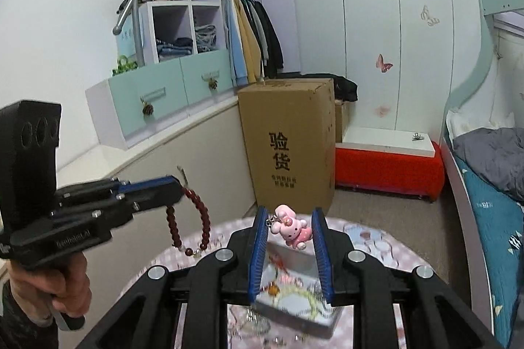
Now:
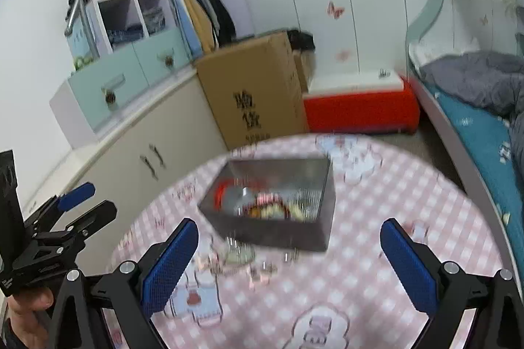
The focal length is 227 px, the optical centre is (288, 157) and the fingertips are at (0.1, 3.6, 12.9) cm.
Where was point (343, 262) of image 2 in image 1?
out of view
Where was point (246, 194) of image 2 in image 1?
[269, 269]
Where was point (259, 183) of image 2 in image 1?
[282, 262]
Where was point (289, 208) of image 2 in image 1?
[308, 295]
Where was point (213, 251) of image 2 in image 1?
[231, 315]
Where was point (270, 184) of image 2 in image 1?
[293, 265]
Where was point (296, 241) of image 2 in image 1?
[306, 327]
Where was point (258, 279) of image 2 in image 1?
out of view
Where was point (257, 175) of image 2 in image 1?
[282, 254]
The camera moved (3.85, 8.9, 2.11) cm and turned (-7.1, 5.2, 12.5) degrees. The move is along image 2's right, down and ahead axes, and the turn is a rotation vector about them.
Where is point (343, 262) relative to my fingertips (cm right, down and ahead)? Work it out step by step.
Match in image 1: out of view, so can't triangulate
Depth: about 21.8 cm
Right of the camera: about 5.9 cm
Down from the camera: about 11.2 cm
Offset = (right, down, depth) - fingertips = (5.9, 11.2, 21.8) - (0.1, 3.6, 12.9) = (5.8, 7.6, 8.9) cm
Between the fingers? no
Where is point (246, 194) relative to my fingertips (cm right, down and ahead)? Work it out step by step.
Match in image 1: (269, 269)
Lens distortion: too large to triangulate
Depth: about 32.7 cm
Right of the camera: about -6.2 cm
Down from the camera: about 5.4 cm
Offset = (right, down, depth) - fingertips = (-6.2, 5.4, 32.7) - (0.1, 3.6, 12.9) = (-6.3, 1.8, 19.8) cm
Between the fingers? no
